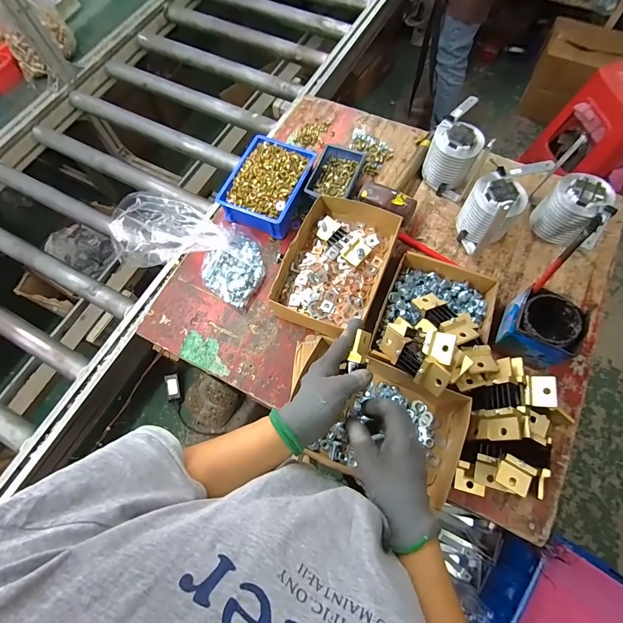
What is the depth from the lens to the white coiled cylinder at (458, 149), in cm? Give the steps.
Edge pixels: (478, 97), (426, 185)
Actual size parallel to the image plane ~ 21.7 cm
Size in pixels = sqrt((478 - 426)**2 + (185 - 97)**2) = 102 px
Focal length ~ 340 px
Distance from the camera = focal length * actual size / size in pixels = 340 * 21.7 / 102 = 72.3 cm
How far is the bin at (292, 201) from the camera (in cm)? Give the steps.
Edge pixels: (280, 142), (248, 226)
Actual size parallel to the image plane ~ 19.7 cm
Size in pixels = sqrt((280 - 248)**2 + (226 - 142)**2) = 90 px
Distance from the camera = focal length * actual size / size in pixels = 340 * 19.7 / 90 = 74.4 cm
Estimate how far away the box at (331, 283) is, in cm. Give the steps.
Edge pixels: (360, 201), (310, 330)
Actual size parallel to the image plane ~ 27.3 cm
Size in pixels = sqrt((360 - 310)**2 + (330 - 201)**2) = 138 px
Distance from the camera = focal length * actual size / size in pixels = 340 * 27.3 / 138 = 67.3 cm
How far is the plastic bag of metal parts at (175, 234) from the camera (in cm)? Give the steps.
Edge pixels: (111, 214), (264, 277)
Actual size parallel to the image plane ~ 33.2 cm
Size in pixels = sqrt((264 - 111)**2 + (277 - 214)**2) = 165 px
Distance from the camera = focal length * actual size / size in pixels = 340 * 33.2 / 165 = 68.4 cm
